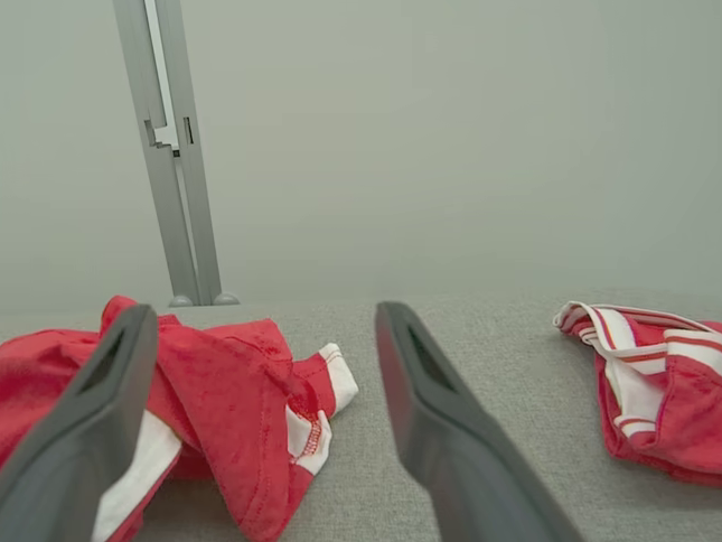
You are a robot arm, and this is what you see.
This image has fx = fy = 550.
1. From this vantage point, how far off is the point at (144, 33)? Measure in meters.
0.65m
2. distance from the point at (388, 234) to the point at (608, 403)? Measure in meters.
0.46m
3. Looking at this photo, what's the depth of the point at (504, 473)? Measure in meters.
0.08m
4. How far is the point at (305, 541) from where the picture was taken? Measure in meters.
0.26m
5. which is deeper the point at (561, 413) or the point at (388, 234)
The point at (388, 234)
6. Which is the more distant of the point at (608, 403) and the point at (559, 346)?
The point at (559, 346)
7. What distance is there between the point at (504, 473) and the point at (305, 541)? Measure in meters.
0.21m
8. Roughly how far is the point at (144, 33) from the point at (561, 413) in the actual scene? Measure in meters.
0.62m
